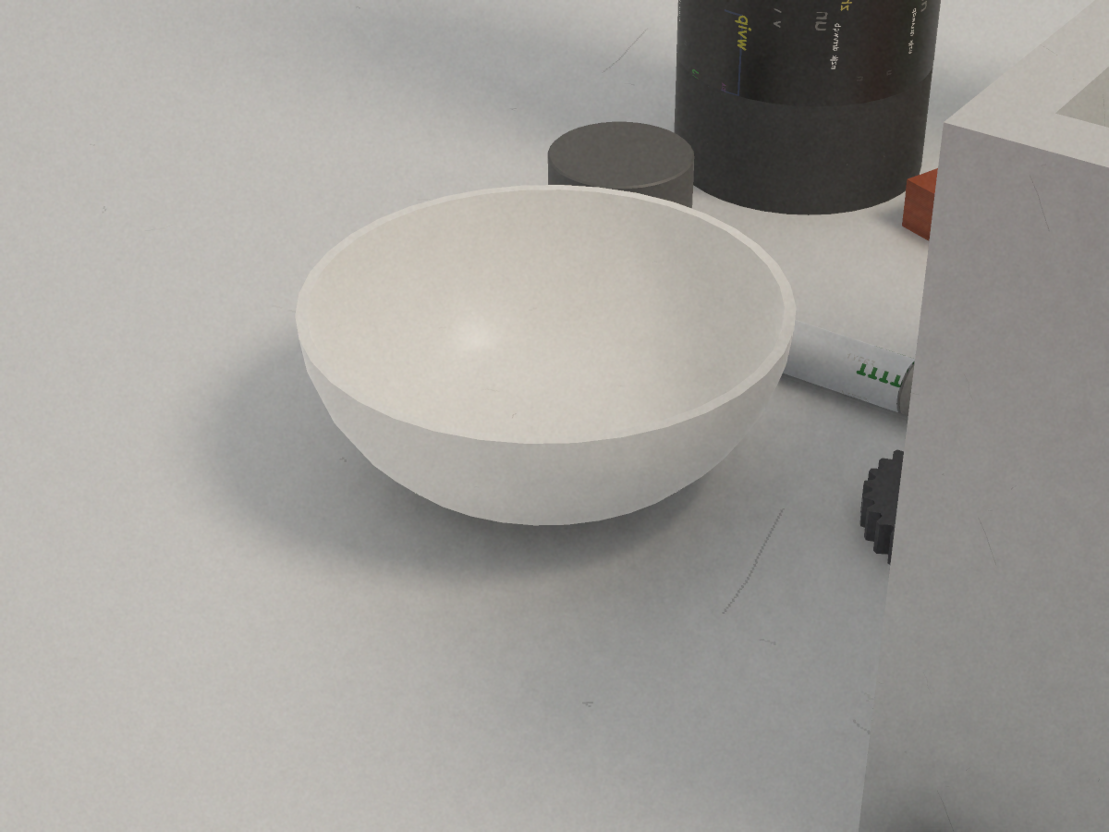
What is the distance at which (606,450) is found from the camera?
1.490 ft

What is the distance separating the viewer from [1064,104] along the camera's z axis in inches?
12.73

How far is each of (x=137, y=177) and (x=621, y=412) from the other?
0.226m

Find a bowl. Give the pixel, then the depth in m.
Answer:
(545, 348), 0.561 m

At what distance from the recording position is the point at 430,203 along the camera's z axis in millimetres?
549

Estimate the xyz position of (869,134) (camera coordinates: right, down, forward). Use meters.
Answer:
(0.104, -0.093, 0.635)

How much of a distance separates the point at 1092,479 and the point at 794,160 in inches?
12.50

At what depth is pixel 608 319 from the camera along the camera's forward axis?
1.839ft

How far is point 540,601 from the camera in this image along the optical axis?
0.481 meters

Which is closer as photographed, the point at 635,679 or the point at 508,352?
the point at 635,679

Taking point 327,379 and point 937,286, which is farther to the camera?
point 327,379

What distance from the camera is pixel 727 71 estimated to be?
2.065ft

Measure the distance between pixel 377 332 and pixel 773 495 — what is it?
0.394ft

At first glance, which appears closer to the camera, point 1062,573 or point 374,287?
point 1062,573

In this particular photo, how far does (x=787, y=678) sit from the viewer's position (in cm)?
45.7

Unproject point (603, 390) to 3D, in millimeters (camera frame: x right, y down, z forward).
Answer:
(14, -7, 551)

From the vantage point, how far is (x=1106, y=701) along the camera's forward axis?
35.5cm

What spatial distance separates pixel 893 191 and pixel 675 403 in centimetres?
15.9
